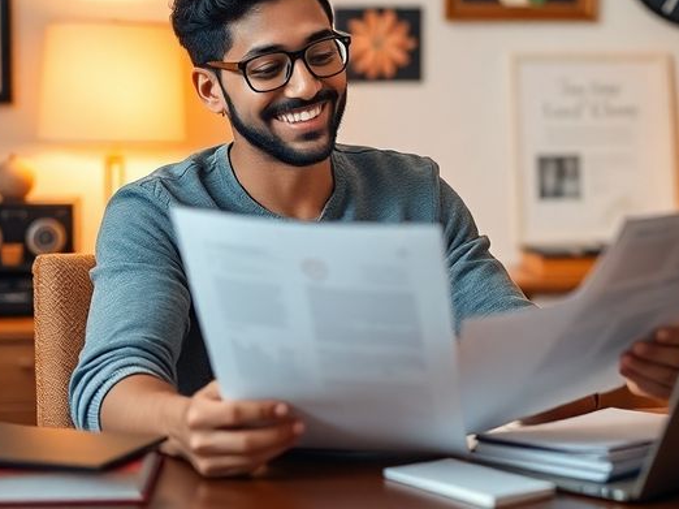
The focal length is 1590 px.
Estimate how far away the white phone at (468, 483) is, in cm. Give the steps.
Opposite edges: (389, 467), (532, 502)
Real size across the view ≈ 13.8 cm
Apparent size = √((532 - 389)² + (502 - 467)²) = 147 px
Distance = focal length × real size / apparent size = 1590 × 13.8 / 147 = 149.3 cm
